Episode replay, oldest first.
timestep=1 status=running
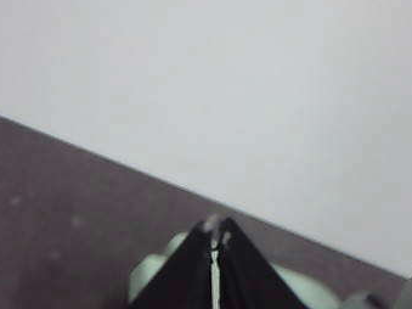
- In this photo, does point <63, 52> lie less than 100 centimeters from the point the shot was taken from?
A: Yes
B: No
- A
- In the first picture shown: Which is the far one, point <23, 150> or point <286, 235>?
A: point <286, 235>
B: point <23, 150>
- A
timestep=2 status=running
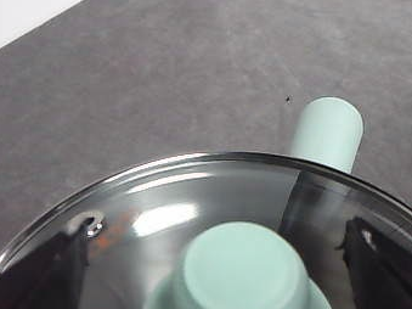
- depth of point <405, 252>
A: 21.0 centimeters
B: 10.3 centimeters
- B
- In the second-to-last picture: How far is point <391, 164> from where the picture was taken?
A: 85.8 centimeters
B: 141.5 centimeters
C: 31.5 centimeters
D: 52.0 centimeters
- A
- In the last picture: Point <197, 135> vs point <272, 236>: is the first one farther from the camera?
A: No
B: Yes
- B
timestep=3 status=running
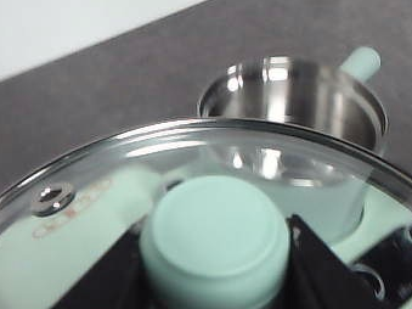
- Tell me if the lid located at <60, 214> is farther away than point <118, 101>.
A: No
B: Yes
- A
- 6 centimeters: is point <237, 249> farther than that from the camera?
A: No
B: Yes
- B
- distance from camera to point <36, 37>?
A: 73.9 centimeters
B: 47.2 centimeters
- A
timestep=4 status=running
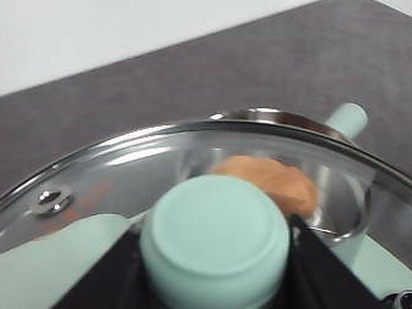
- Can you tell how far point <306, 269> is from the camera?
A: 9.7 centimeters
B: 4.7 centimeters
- A
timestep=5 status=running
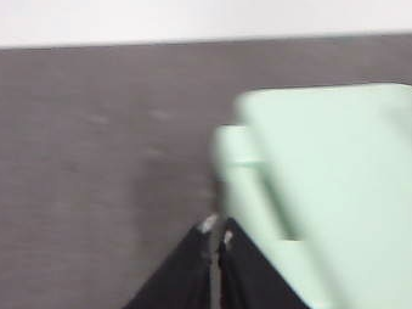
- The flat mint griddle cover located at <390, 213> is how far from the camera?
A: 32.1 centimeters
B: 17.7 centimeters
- A
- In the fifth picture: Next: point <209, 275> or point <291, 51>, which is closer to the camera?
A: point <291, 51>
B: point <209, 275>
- B
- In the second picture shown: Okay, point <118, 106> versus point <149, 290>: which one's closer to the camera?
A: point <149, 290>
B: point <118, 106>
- A
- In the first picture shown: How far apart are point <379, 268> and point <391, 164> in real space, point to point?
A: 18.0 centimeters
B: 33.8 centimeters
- A
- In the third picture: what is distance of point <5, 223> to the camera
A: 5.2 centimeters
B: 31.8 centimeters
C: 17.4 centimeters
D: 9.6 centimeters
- C
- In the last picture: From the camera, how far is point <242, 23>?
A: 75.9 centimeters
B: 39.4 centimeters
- A
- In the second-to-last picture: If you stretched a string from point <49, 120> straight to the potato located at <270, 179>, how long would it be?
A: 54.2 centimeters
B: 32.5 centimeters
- A
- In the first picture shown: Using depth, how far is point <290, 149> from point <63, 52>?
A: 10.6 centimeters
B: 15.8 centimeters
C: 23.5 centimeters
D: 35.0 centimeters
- D
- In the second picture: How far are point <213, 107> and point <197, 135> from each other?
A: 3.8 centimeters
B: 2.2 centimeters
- A
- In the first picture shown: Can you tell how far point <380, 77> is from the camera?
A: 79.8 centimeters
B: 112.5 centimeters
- A
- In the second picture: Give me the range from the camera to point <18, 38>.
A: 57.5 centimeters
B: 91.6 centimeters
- A
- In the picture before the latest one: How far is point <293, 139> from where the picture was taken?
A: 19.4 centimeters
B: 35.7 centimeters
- A
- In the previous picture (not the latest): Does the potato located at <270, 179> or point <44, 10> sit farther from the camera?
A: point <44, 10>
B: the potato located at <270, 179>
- A
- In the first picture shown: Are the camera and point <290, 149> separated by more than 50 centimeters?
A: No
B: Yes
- B
